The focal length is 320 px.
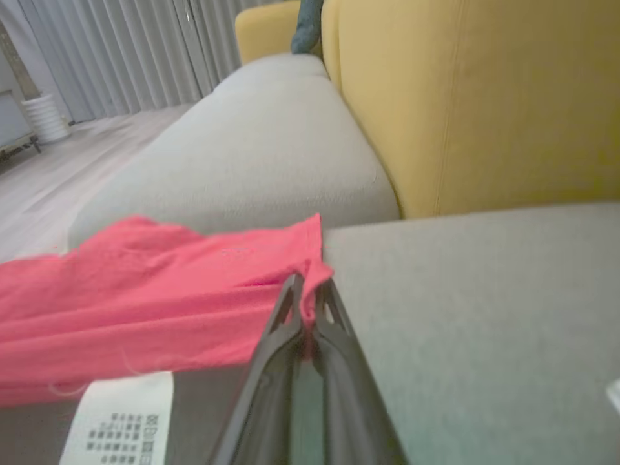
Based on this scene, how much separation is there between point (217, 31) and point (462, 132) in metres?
3.446

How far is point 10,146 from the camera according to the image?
2.312 meters

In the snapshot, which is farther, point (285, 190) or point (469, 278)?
point (285, 190)

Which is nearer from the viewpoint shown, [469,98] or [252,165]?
[469,98]

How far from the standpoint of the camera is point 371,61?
67.6 cm

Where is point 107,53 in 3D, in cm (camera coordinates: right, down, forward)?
(-197.5, -174.1, 315.5)

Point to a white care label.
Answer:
[117, 420]

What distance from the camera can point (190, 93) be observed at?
11.109 ft

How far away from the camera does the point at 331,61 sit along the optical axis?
1587mm

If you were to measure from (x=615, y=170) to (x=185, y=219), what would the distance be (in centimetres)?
58.7

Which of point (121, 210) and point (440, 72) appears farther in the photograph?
point (121, 210)

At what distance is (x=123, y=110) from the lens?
341.6 centimetres

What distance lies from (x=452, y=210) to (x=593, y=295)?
243mm

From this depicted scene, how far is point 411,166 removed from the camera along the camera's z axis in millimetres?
479

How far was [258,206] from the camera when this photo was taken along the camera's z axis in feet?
1.597

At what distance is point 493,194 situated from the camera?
1.352 ft

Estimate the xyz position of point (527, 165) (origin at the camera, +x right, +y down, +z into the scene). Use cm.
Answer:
(26.1, -8.1, 39.0)

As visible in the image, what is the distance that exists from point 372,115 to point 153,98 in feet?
11.195
